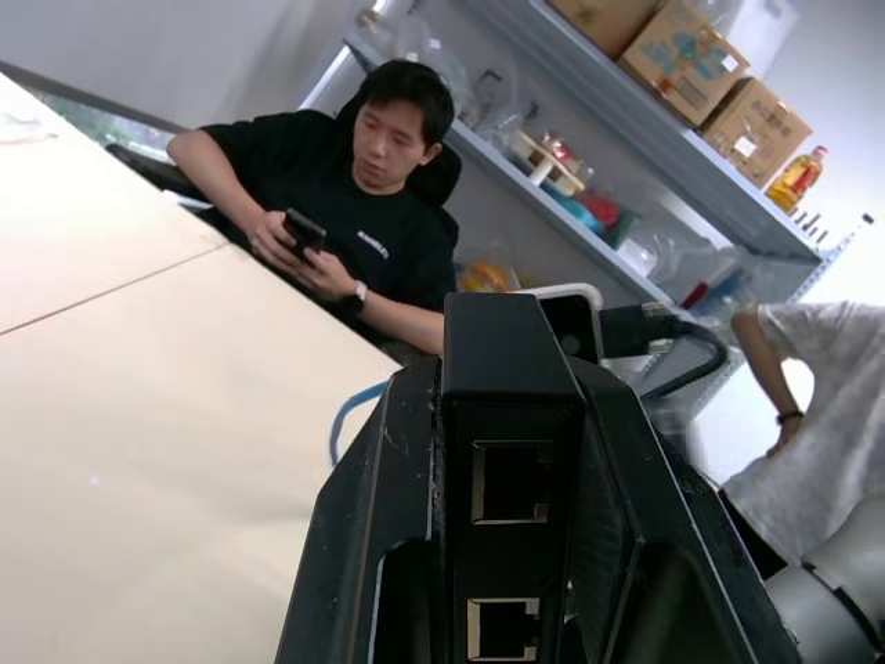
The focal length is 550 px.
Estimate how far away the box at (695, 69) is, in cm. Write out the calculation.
True span ≈ 27.4 cm
Endpoints: (646, 27), (725, 94)
Span in pixels = sqrt((725 - 646)^2 + (94 - 27)^2) = 104 px
Depth = focal length * true span / span in pixels = 550 * 27.4 / 104 = 144.9 cm
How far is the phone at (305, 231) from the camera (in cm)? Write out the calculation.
True span ≈ 6.4 cm
Endpoints: (298, 211), (311, 249)
Span in pixels = sqrt((311 - 298)^2 + (249 - 211)^2) = 40 px
Depth = focal length * true span / span in pixels = 550 * 6.4 / 40 = 88.0 cm
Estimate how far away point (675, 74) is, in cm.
142.0
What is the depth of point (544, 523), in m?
0.076
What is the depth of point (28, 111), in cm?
56.7
